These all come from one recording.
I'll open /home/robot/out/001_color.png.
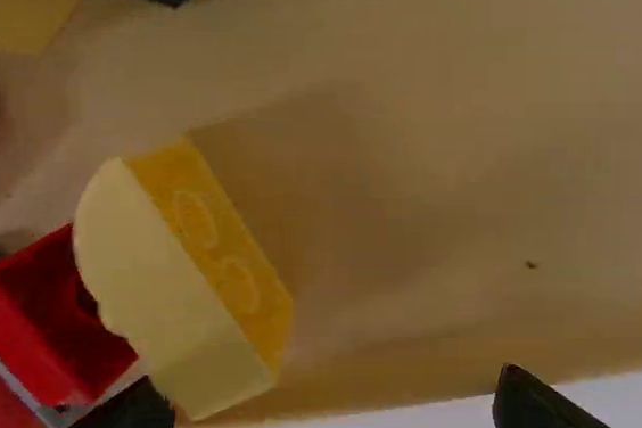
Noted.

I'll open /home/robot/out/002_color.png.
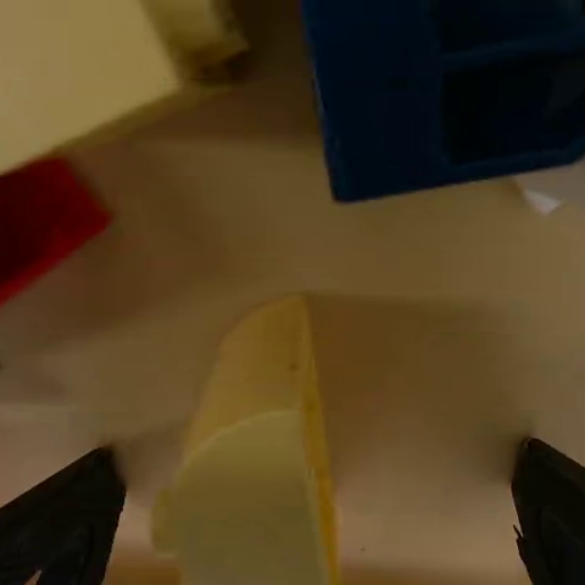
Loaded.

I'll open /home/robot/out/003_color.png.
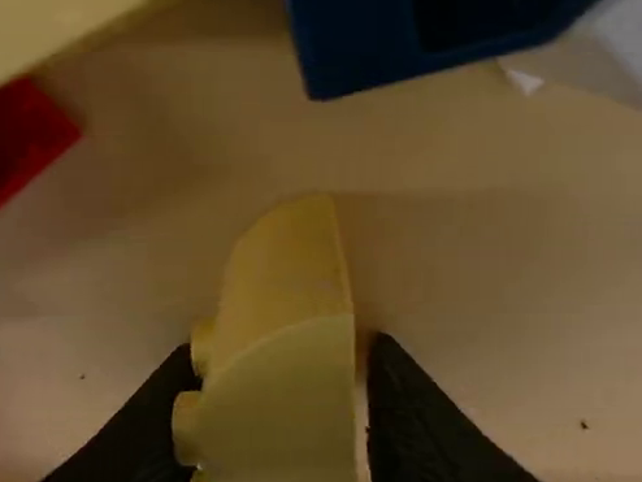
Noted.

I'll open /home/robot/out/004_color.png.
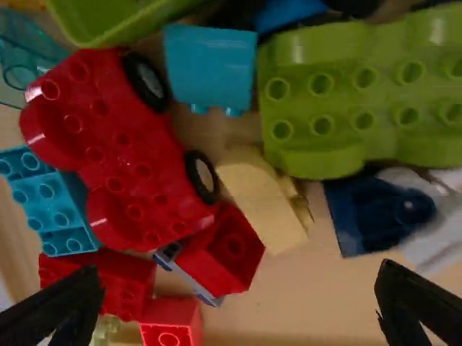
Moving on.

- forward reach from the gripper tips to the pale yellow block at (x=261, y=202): 3.1 centimeters
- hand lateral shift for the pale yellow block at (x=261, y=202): right by 1.0 centimeters
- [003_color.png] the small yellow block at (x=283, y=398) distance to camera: 6.5 centimeters
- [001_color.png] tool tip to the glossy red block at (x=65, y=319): 5.6 centimeters
